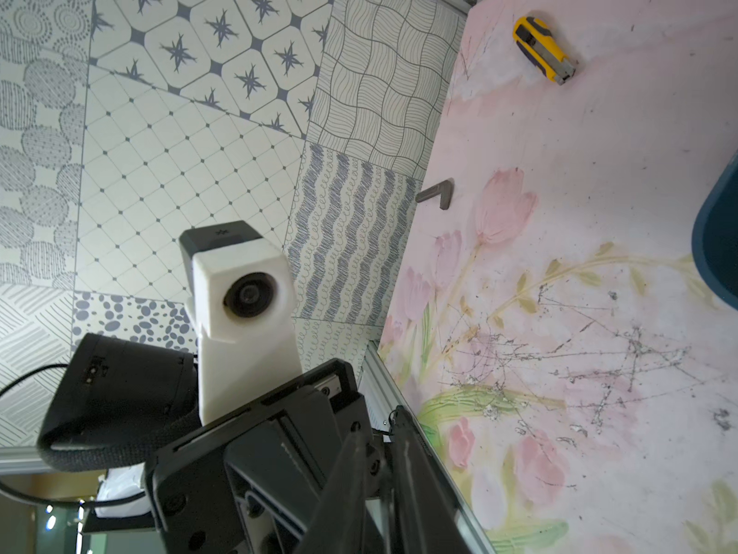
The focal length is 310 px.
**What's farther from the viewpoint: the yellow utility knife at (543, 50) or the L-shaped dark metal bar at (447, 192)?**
Looking at the yellow utility knife at (543, 50) and the L-shaped dark metal bar at (447, 192), the one further back is the L-shaped dark metal bar.

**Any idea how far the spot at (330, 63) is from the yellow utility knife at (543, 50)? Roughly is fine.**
A string stretched from the spot at (330, 63) to the yellow utility knife at (543, 50) would measure 37 centimetres.

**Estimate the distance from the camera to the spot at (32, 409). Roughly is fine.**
The spot at (32, 409) lies at roughly 61 centimetres from the camera.

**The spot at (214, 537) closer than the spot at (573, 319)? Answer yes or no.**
Yes

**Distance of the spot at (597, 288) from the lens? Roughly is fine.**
In this image, the depth of the spot at (597, 288) is roughly 31 centimetres.

